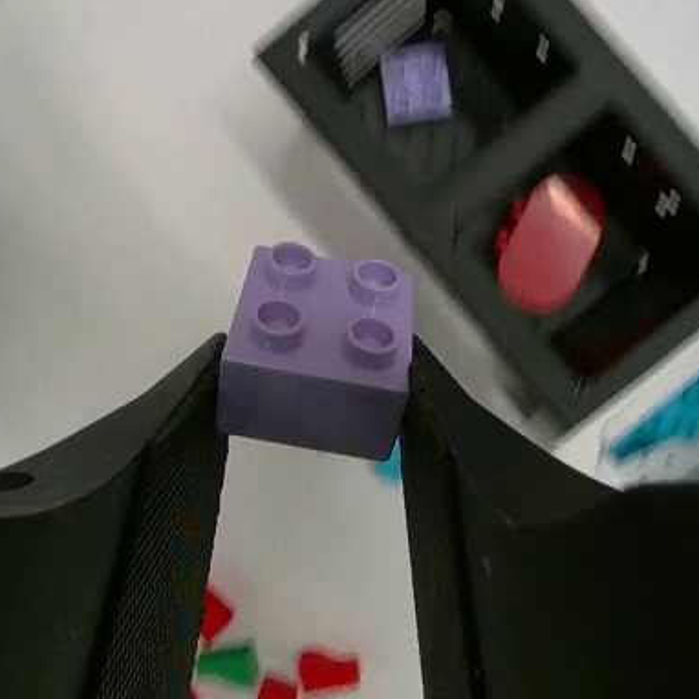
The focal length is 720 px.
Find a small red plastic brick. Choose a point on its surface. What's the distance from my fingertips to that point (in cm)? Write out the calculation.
Where the fingertips would meet: at (315, 350), depth ≈ 14.9 cm
Small red plastic brick: at (322, 670), depth ≈ 39.3 cm
Ahead = object depth - fingertip depth = 39.3 - 14.9 = 24.4 cm
Right of the fingertips ≈ -0.7 cm
Down from the fingertips ≈ 20.4 cm
Distance = √(ahead² + right² + down²) = √(24.4² + (-0.7)² + 20.4²) = 31.8 cm
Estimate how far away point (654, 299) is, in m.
0.302
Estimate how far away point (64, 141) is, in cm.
41.8
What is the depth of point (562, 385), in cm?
26.4
